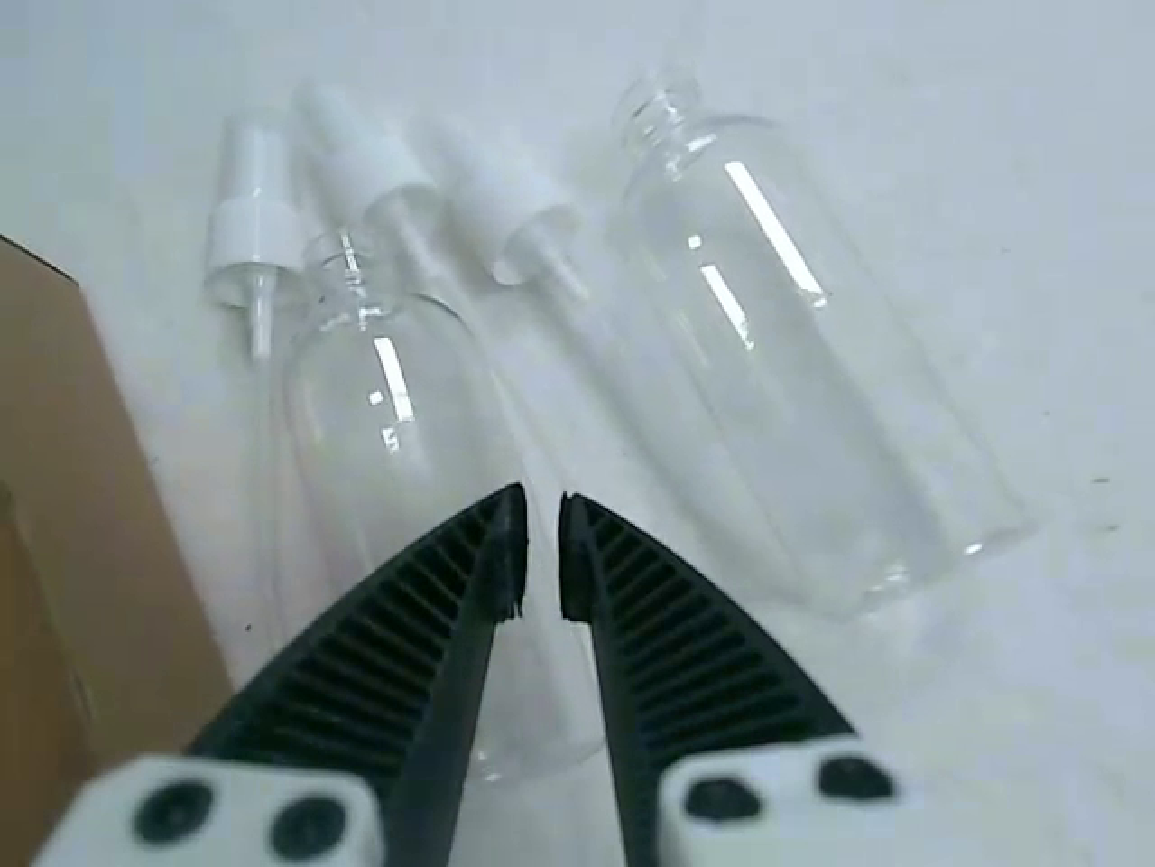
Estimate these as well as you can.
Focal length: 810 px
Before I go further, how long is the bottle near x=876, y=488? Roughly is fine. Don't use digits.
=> five inches
